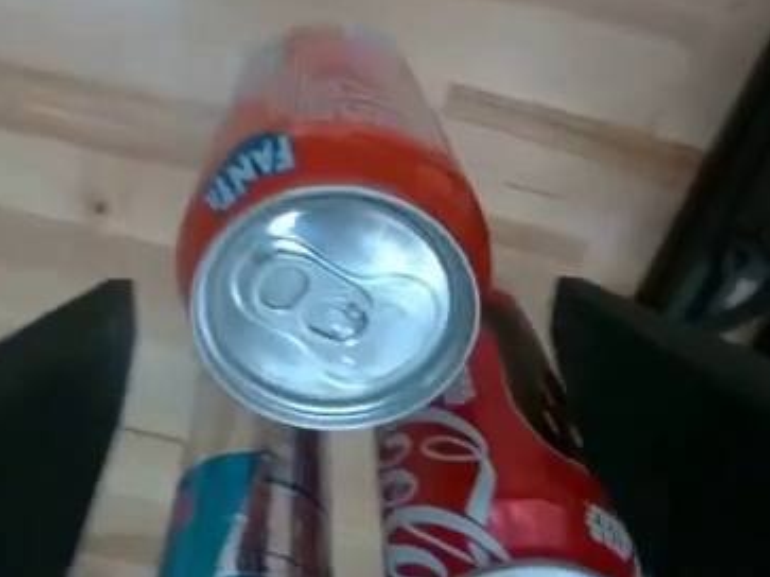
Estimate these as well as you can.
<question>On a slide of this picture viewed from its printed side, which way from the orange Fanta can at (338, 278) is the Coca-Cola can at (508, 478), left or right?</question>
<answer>Right.</answer>
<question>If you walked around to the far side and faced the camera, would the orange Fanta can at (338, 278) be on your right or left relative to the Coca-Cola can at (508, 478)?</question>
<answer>Right.</answer>
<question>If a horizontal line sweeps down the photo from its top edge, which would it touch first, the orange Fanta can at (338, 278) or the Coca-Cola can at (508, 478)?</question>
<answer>The orange Fanta can.</answer>
